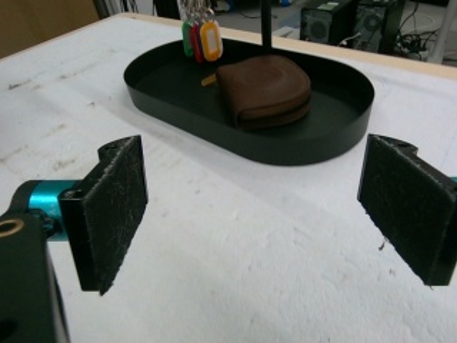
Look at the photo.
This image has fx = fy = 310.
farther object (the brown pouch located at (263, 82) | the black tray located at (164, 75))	the black tray
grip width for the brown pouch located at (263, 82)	3.3 inches
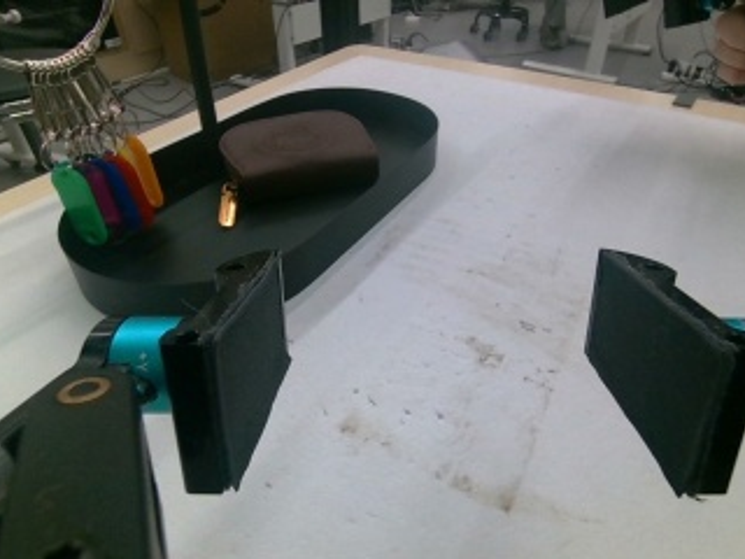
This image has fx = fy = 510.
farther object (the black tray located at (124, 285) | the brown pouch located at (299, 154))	the brown pouch
